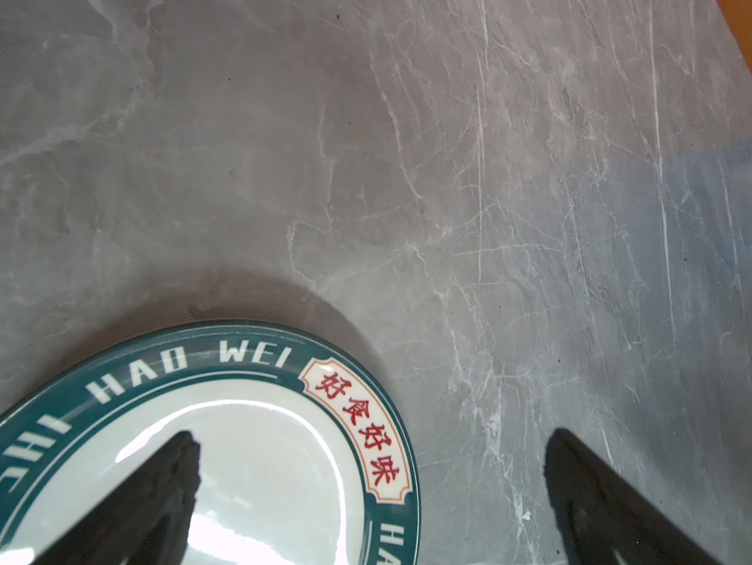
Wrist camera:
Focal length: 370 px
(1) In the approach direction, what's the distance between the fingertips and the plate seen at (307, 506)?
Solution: 5 centimetres.
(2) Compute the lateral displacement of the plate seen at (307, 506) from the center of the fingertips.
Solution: Left by 3 centimetres.
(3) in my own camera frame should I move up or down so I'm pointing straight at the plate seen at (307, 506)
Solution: Down.
